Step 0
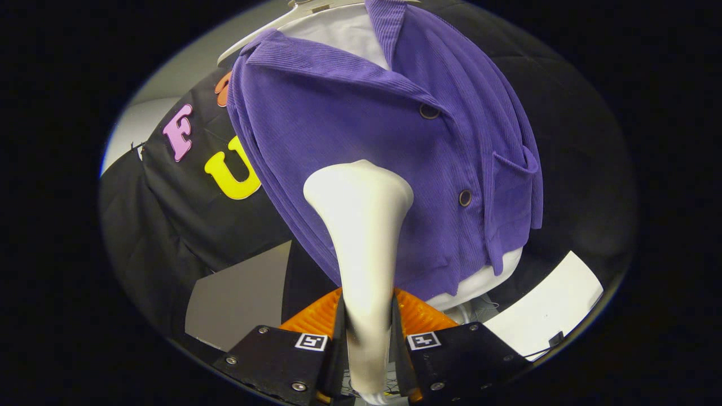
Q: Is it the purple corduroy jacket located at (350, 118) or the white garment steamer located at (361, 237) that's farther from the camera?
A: purple corduroy jacket
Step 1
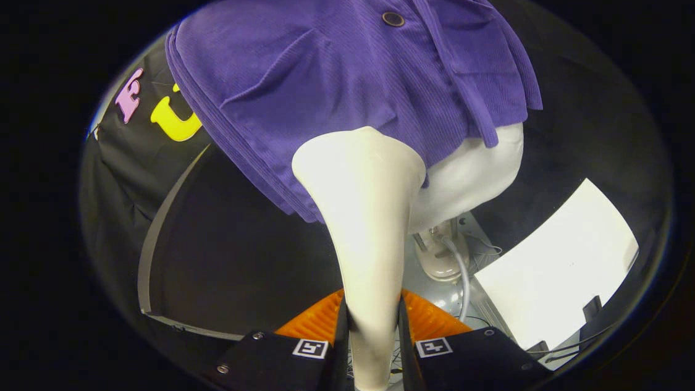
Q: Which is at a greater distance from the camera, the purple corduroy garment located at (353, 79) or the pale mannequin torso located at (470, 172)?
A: pale mannequin torso
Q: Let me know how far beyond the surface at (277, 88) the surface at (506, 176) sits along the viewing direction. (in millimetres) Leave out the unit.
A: 106
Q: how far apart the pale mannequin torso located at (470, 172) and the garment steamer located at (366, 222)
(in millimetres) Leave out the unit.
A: 226
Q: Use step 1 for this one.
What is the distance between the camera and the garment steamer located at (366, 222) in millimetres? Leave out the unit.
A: 118
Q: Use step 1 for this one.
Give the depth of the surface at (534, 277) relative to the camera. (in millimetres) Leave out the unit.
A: 259
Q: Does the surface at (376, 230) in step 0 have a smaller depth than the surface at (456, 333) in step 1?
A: no
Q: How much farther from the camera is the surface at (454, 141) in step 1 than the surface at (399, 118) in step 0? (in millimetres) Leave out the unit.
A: 27
